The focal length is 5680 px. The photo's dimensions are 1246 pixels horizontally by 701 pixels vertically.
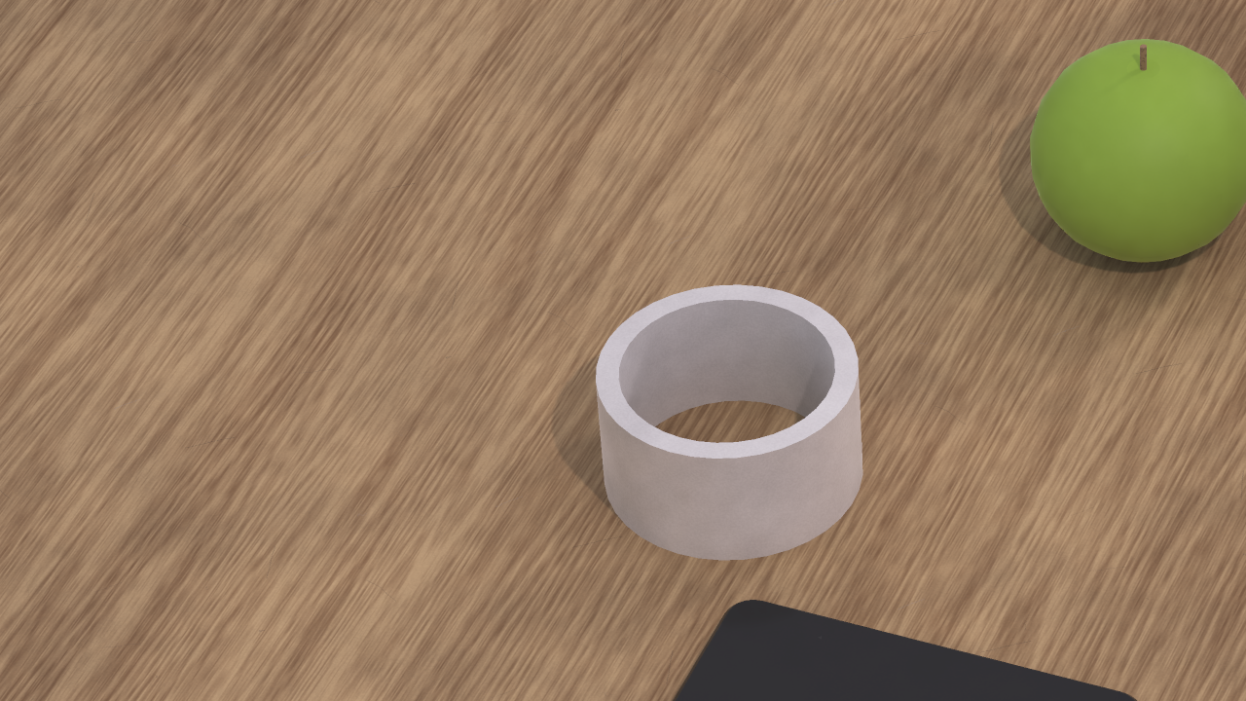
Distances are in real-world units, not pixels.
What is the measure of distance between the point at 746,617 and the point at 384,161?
0.301 meters

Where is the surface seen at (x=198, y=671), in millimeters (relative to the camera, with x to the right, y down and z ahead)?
(-147, 111, 1959)

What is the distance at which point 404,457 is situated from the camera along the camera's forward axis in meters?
2.036

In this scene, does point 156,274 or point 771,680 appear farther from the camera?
point 156,274

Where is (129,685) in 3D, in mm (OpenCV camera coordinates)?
(-170, 116, 1956)

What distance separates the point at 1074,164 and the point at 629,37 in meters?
0.235

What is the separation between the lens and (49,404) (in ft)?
6.792

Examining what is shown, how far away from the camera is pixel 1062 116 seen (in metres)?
2.058

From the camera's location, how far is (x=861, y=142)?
7.072 feet

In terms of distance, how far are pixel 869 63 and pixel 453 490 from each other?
281 millimetres

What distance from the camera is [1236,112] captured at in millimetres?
2058

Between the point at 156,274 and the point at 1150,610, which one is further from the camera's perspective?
the point at 156,274

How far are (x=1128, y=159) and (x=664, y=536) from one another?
221 millimetres

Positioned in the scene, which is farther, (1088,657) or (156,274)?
(156,274)

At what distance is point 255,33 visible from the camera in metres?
2.230

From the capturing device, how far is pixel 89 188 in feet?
7.098

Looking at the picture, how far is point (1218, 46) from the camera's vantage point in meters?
2.187

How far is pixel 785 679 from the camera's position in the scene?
6.322 ft

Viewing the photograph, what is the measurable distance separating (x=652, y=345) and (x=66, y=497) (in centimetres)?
21.7

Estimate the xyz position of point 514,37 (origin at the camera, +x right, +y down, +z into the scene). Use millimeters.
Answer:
(-42, -122, 2218)

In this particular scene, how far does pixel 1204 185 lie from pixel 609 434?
0.790 feet
